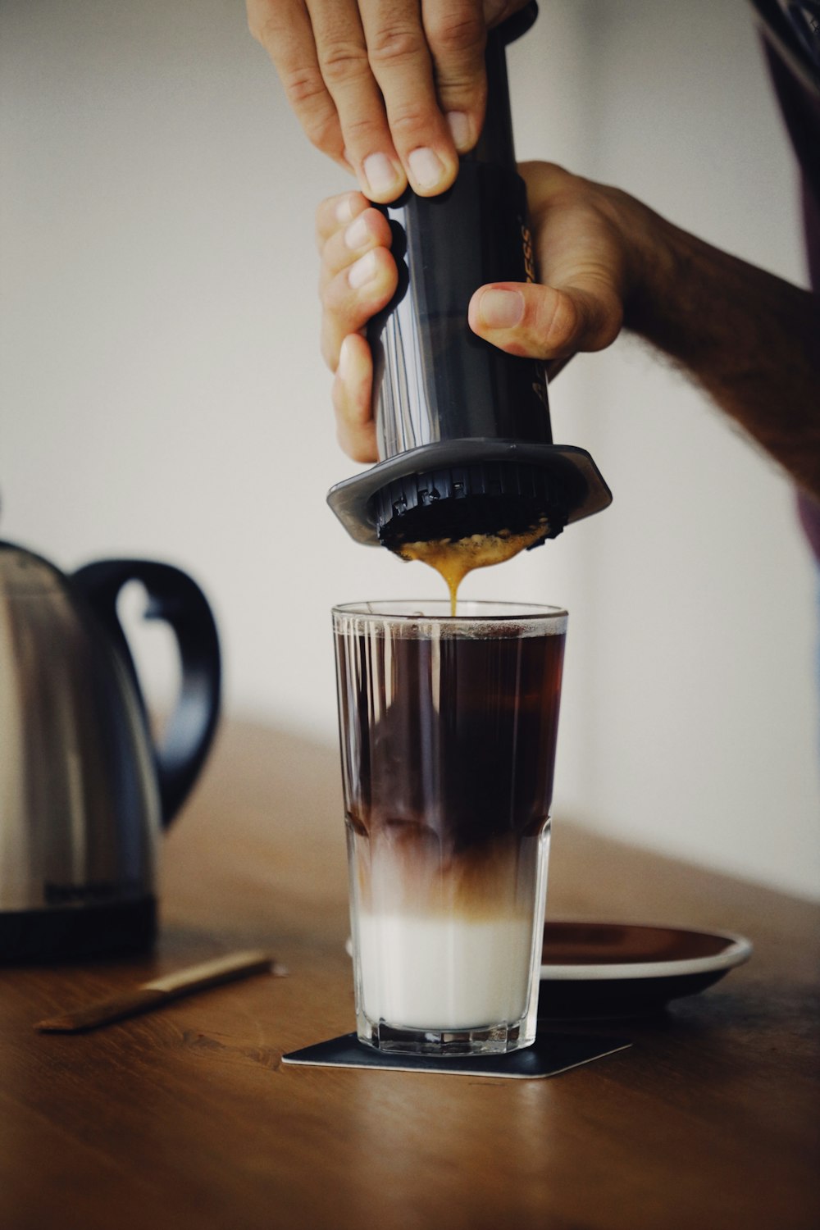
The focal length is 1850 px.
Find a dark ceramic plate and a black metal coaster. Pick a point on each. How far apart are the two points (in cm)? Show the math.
Dark ceramic plate: at (630, 967), depth ≈ 66.5 cm
Black metal coaster: at (473, 1065), depth ≈ 62.9 cm
Difference in the image plane ≈ 6.3 cm
Depth difference = 66.5 - 62.9 = 3.6 cm
Distance = √(difference in the image plane² + depth difference²) = √(6.3² + 3.6²) = 7.3 cm
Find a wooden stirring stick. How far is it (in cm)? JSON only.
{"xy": [162, 991], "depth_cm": 71.3}
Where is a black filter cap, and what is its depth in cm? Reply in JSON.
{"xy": [472, 502], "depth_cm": 61.9}
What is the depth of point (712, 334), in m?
0.977
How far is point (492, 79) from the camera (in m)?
0.696
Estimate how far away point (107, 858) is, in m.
0.793
